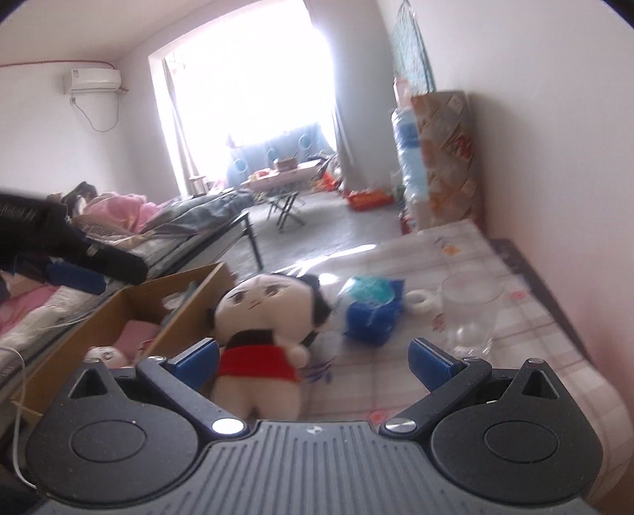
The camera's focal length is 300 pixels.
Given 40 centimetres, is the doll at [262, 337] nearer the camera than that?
Yes.
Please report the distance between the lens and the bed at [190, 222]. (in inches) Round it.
Its depth is about 43 inches.
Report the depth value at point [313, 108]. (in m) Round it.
That's 3.40 metres.
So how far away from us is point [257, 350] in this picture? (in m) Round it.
I'd say 0.29 metres.
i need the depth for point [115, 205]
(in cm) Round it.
It's 103 centimetres away.
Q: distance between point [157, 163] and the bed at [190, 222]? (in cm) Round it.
Roughly 240 centimetres.
